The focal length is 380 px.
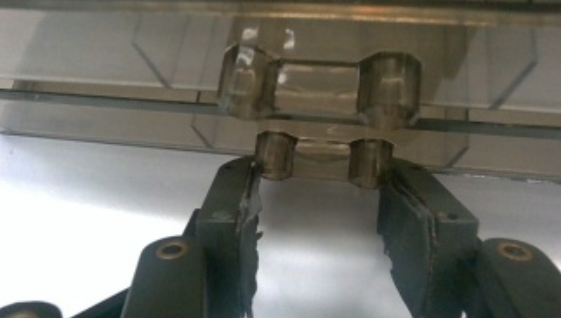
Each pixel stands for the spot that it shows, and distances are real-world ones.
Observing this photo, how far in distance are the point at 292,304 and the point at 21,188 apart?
3.90 inches

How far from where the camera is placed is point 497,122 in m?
0.069

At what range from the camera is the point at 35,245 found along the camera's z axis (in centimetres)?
12.2

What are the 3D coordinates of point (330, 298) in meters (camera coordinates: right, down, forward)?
(0.014, 0.039, 0.106)

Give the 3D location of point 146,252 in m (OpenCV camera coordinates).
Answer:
(-0.023, 0.016, 0.065)

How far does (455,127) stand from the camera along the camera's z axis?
0.072 meters

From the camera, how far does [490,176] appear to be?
0.103 meters

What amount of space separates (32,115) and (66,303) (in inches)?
2.28

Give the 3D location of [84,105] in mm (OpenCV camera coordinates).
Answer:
(-44, -12, 86)

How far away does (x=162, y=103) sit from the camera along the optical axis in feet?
0.266

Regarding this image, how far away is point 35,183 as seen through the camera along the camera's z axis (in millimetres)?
129

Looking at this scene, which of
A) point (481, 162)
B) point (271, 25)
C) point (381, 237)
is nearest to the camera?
point (271, 25)

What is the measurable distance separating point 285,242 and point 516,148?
0.065 m

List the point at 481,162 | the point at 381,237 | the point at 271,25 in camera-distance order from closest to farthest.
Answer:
the point at 271,25
the point at 481,162
the point at 381,237

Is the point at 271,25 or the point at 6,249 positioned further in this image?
the point at 6,249

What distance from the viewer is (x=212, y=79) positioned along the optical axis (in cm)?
6.9

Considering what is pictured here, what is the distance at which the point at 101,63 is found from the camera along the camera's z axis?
70mm

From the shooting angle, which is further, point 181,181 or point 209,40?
point 181,181

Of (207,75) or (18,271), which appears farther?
(18,271)

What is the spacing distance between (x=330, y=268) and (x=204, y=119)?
0.056 m

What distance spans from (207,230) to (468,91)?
5.0 cm

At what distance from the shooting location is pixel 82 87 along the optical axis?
0.264 ft
